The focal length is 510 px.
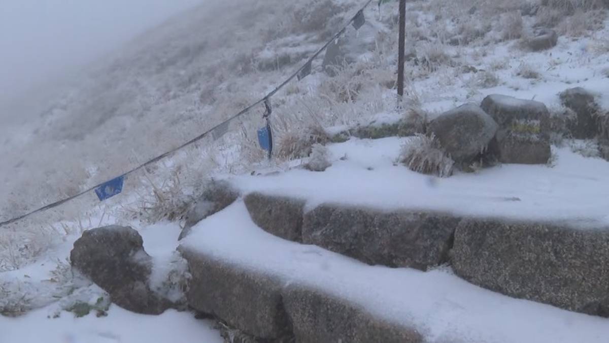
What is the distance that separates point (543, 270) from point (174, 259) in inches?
110

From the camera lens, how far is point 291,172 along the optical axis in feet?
15.4

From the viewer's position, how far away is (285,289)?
342cm

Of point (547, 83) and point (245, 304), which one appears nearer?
point (245, 304)

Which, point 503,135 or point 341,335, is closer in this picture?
point 341,335

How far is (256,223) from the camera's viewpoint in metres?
4.34

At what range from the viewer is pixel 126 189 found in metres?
7.11

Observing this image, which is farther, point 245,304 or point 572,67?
point 572,67

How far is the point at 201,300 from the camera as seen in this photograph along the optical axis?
3945 millimetres

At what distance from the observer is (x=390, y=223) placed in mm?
3498

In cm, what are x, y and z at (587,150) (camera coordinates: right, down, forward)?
(239, -18, 434)

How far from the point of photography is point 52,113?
1905cm

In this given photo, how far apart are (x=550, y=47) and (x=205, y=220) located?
5.85 metres

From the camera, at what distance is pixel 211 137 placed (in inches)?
287

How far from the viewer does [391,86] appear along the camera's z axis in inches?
296

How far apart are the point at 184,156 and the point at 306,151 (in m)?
2.61

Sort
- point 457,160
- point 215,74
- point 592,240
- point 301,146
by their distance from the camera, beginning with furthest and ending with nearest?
point 215,74 → point 301,146 → point 457,160 → point 592,240

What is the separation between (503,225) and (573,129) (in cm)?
218

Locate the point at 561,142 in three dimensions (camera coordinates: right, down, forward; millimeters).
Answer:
(2239, -252, 4480)

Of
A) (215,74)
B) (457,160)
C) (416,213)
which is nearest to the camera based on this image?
(416,213)

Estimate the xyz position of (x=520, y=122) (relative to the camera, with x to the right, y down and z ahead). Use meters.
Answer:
(1.74, -0.40, 4.12)

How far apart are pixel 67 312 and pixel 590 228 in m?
3.69

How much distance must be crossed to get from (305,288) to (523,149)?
2.12m
